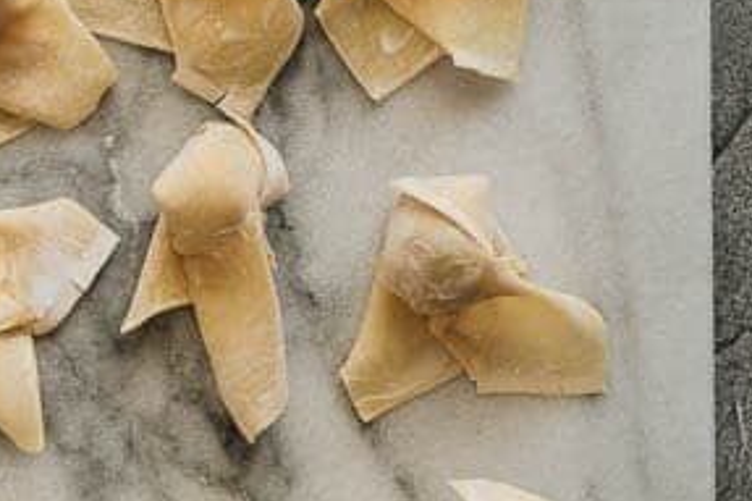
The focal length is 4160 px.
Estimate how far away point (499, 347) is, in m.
0.87
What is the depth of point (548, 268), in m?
0.88
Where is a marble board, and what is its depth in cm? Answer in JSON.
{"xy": [132, 420], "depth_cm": 87.8}
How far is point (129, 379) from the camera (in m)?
0.88
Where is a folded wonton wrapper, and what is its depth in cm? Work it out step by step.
Pixel: (221, 266)
Opposite edges: (203, 129), (247, 441)
Apparent size = sqrt((247 - 203)**2 + (441 - 129)**2) = 315 px
Physical size ~ 6.6 cm
Distance from the camera = focal length * physical size / apparent size = 4160 * 6.6 / 315 = 87.2 cm
